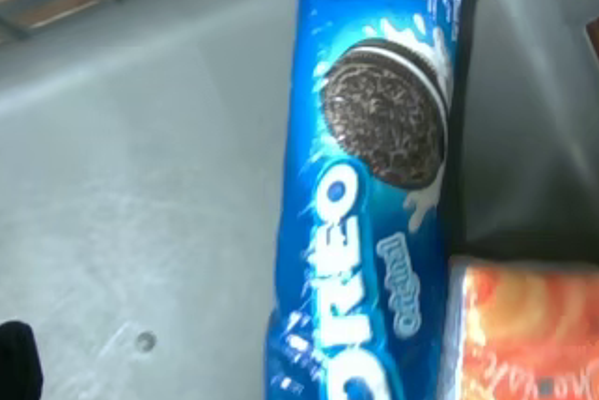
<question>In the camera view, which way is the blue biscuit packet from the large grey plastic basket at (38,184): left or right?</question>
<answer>right</answer>
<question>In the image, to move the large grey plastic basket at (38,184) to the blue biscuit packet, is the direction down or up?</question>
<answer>down</answer>
